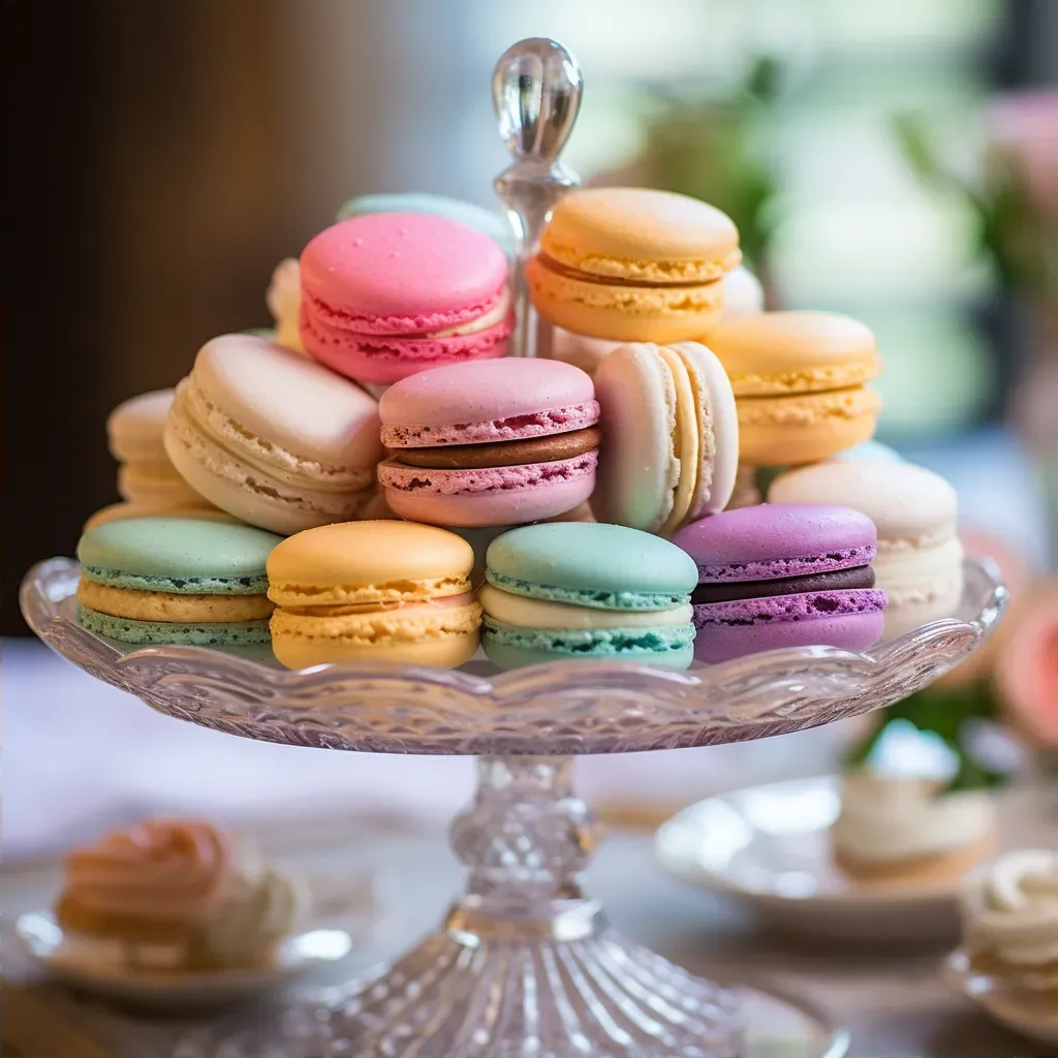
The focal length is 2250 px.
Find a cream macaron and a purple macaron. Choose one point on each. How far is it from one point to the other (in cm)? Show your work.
Cream macaron: at (273, 436), depth ≈ 49.0 cm
Purple macaron: at (783, 580), depth ≈ 48.0 cm
Difference in the image plane ≈ 11.4 cm
Depth difference = 49.0 - 48.0 = 1.0 cm
Straight-line distance = √(difference in the image plane² + depth difference²) = √(11.4² + 1.0²) = 11.4 cm
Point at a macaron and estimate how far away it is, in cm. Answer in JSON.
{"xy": [489, 443], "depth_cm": 47.4}
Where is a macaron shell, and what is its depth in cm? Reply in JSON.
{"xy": [487, 403], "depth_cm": 47.0}
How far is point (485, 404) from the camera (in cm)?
47.0
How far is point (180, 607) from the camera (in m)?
0.48
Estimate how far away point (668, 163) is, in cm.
71.9
